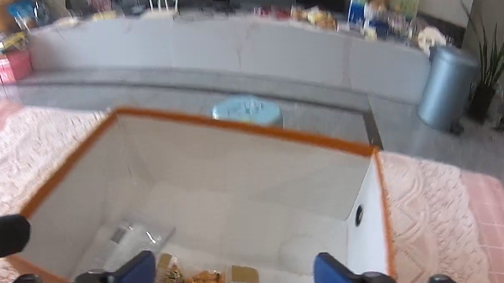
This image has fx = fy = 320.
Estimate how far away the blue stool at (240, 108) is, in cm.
109.6
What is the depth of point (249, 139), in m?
0.325
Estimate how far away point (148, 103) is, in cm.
138.9
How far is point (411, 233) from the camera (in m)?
0.353
